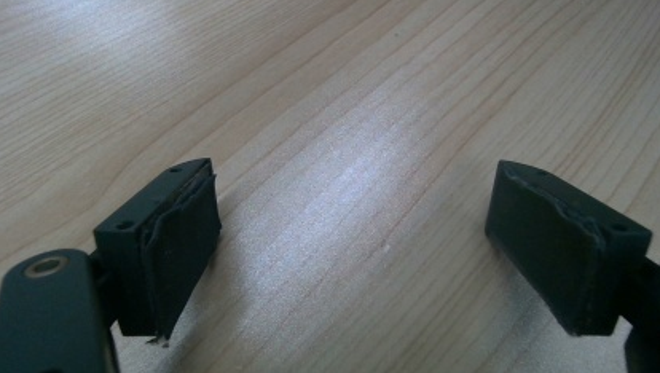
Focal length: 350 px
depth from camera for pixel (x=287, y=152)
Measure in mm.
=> Approx. 114 millimeters
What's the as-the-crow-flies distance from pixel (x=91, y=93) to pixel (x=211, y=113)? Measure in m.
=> Approx. 0.045 meters
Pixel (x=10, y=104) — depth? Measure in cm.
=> Approx. 12.0 centimeters
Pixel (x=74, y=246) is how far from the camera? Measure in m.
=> Approx. 0.100 meters
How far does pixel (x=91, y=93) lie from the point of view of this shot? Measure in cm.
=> Approx. 12.3 centimeters
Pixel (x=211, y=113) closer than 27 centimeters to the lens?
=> Yes
